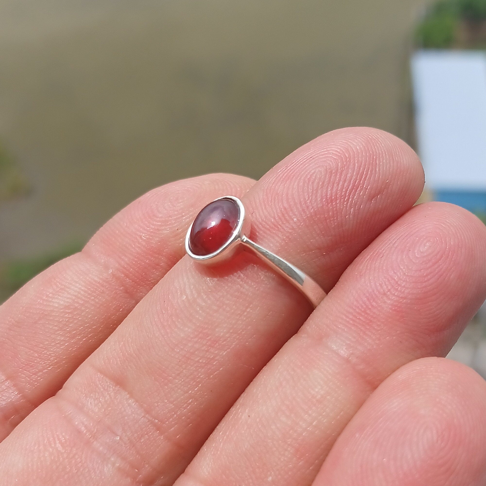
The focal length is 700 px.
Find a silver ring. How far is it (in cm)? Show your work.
Position in the image: (234, 231)
Endpoints: (196, 217), (324, 295)
Span in the image = √((324 - 196)² + (295 - 217)²) = 150 px
Real span ≈ 1.9 cm
Depth = focal length × real span / span in the image = 700 × 1.9 / 150 = 8.9 cm
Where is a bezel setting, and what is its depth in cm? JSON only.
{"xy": [230, 242], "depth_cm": 8.6}
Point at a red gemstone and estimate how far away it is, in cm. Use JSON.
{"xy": [213, 226], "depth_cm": 8.8}
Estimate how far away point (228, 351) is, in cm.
8.8
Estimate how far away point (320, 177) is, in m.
0.086
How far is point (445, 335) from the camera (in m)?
0.083
